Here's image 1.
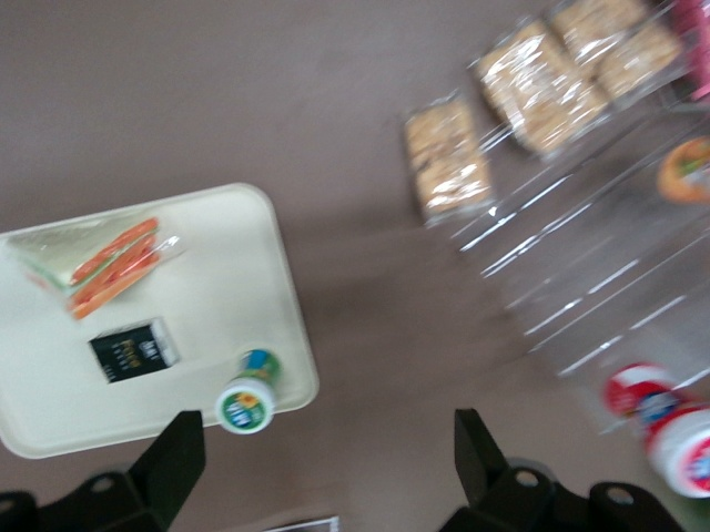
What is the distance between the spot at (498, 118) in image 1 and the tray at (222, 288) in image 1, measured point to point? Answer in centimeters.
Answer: The spot at (498, 118) in image 1 and the tray at (222, 288) in image 1 are 33.8 centimetres apart.
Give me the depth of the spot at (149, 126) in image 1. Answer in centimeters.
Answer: The estimated depth of the spot at (149, 126) in image 1 from the camera is 41.8 centimetres.
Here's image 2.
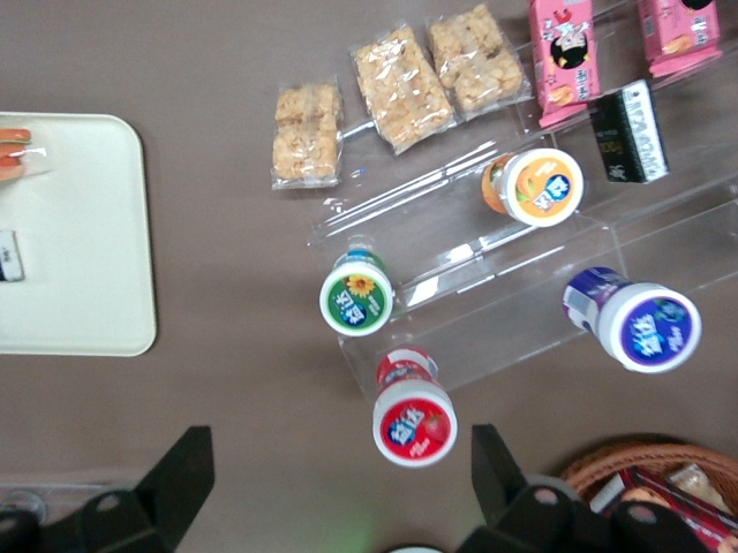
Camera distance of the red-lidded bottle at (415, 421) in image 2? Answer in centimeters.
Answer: The camera is separated from the red-lidded bottle at (415, 421) in image 2 by 28.4 centimetres.
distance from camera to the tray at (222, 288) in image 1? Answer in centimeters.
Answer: Relative to the camera, the tray at (222, 288) in image 1 sits at a depth of 46.6 centimetres.
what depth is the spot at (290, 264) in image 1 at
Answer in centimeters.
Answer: The spot at (290, 264) in image 1 has a depth from the camera of 46.2 centimetres.
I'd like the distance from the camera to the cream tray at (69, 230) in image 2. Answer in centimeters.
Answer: From the lens, the cream tray at (69, 230) in image 2 is about 49.0 centimetres away.
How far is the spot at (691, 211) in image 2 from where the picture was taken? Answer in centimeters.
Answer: As far as I can tell, the spot at (691, 211) in image 2 is 47.8 centimetres from the camera.
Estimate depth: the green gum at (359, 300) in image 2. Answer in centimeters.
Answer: The green gum at (359, 300) in image 2 is at a depth of 33.1 centimetres.
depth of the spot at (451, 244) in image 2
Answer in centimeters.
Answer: The spot at (451, 244) in image 2 has a depth from the camera of 49.2 centimetres.
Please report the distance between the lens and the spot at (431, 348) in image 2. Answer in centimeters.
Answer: The depth of the spot at (431, 348) in image 2 is 52.1 centimetres.
